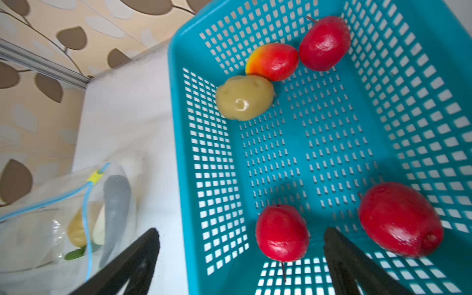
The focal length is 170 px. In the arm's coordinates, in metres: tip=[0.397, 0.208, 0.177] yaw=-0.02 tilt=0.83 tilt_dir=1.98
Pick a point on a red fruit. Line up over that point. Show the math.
Red fruit: pixel (281, 236)
Where the gripper would land: (279, 215)
Offset right in the image ~ 0.001 m
Offset up in the image ~ -0.020 m
Image right, in the arm's axes = (cos(yaw), sin(yaw)) = (cos(-0.02), sin(-0.02)) = (1.000, -0.020)
Image up, in the arm's axes = (-sin(yaw), cos(yaw)) = (0.020, 1.000)
Move = offset right * image right + offset up * image up = 0.001 * (1.000, -0.020) + (-0.020) * (0.020, 1.000) = (0.001, -0.020) m
New position = tip + move = (0.397, 0.208) + (0.001, -0.020) = (0.398, 0.188) m
Distance to move = sqrt(0.001**2 + (-0.020)**2) = 0.02002 m
Lined up before the move (within 0.02 m)? 0.02002 >= 0.02, so no
